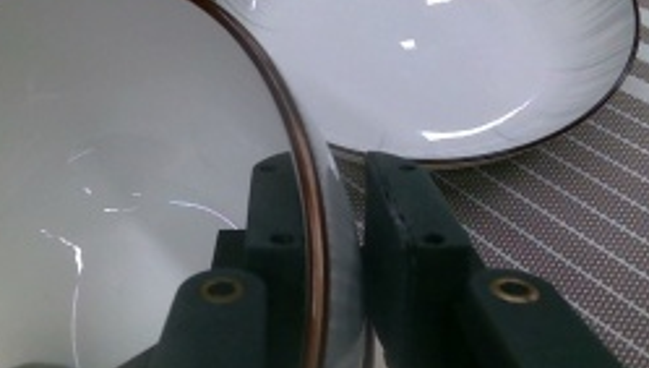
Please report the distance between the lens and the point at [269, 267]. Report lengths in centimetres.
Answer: 7.6 centimeters
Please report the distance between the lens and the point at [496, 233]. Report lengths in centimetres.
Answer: 21.9 centimeters
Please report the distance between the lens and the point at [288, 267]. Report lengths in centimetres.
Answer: 7.6 centimeters
